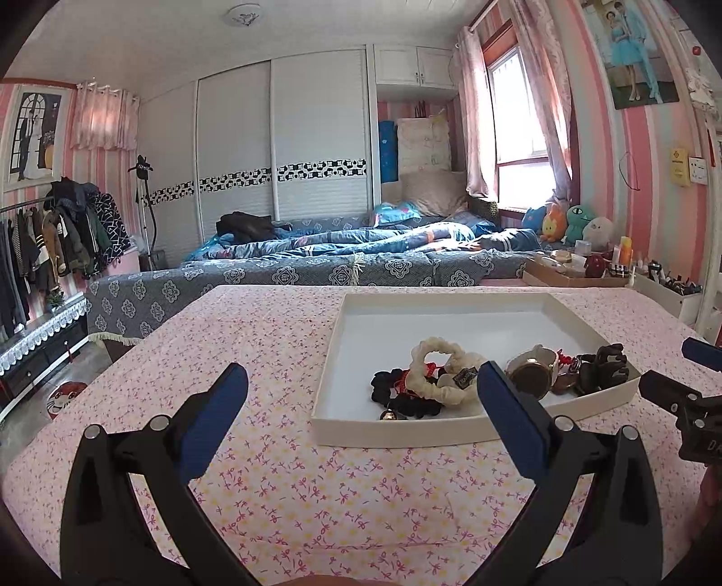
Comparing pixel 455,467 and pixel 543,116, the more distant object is pixel 543,116.
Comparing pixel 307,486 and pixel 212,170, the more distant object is pixel 212,170.
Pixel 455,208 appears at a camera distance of 2.39 meters.
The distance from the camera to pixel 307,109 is 2.37 meters.
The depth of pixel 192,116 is 2.30 meters.
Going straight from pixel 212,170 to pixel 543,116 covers 3.03 meters.
